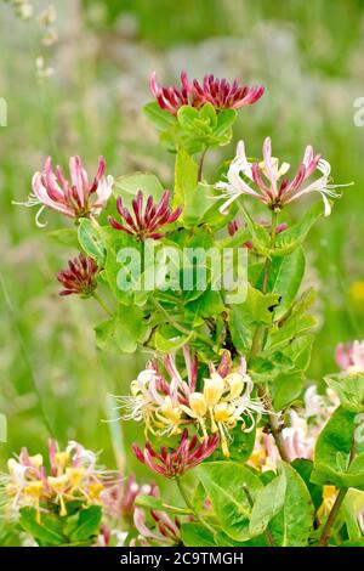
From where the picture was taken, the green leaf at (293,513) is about 92.7 cm away.
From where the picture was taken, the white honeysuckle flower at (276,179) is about 90.5 cm away.
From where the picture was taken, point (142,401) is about 90.7 cm away.
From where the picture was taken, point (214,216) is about 93.8 cm away.
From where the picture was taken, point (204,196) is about 92.1 cm away.
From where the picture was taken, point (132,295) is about 89.5 cm away.
